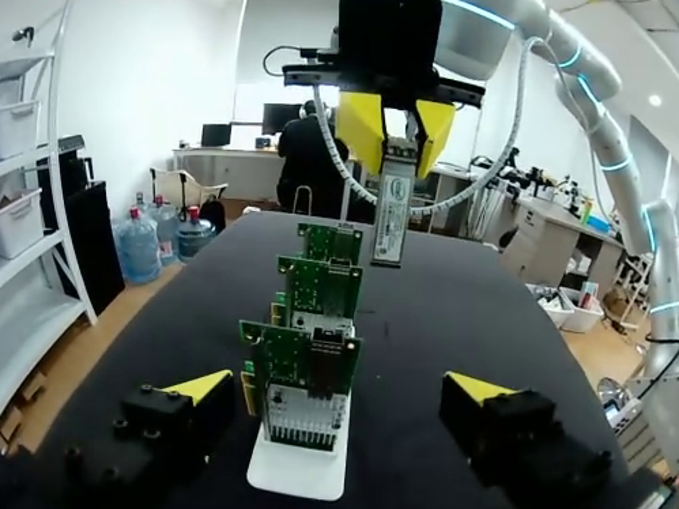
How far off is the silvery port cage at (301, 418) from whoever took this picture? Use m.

Estimated at 0.16 metres.

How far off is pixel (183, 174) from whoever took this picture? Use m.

Estimated at 1.74 metres.

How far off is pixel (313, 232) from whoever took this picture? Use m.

Estimated at 0.28 metres.

